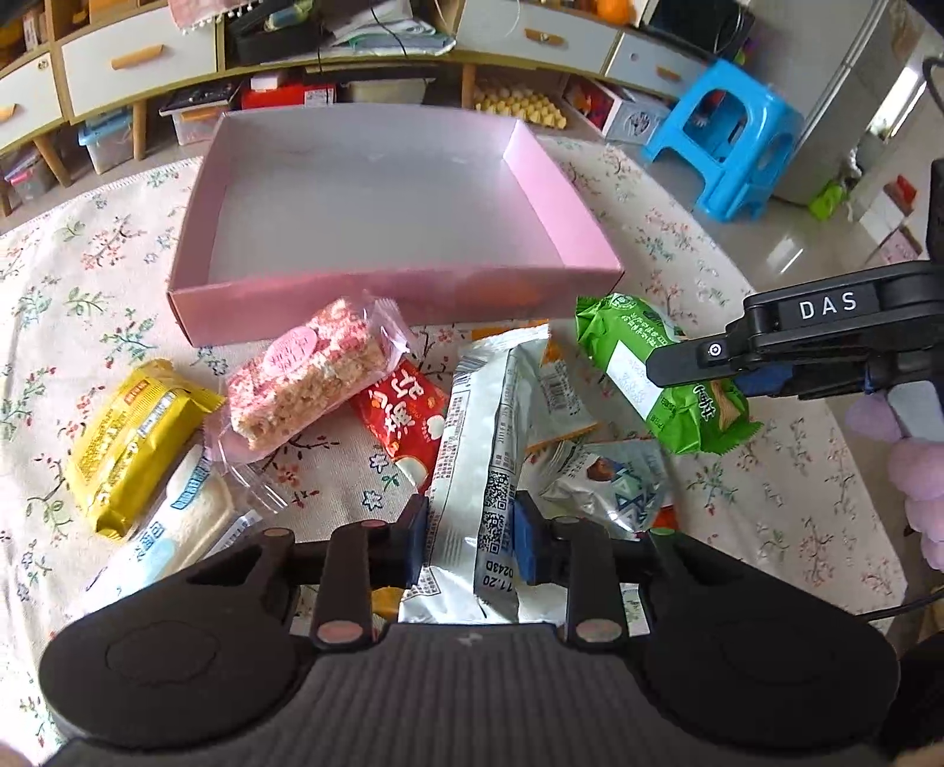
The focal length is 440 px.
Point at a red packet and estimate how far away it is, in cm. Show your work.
Pixel: (405, 408)
Edges: (383, 447), (447, 399)
Apparent size = √((447 − 383)² + (447 − 399)²) = 80 px
True size ≈ 2.8 cm
Depth = focal length × true size / apparent size = 440 × 2.8 / 80 = 15.4 cm
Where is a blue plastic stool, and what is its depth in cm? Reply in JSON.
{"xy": [742, 145], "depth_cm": 71.3}
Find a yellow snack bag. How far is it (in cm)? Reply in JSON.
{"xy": [133, 441], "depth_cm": 11.5}
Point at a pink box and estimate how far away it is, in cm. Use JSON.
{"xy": [434, 209], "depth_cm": 23.3}
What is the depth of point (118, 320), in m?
0.153
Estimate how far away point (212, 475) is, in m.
0.124
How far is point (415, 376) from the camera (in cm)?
15.1
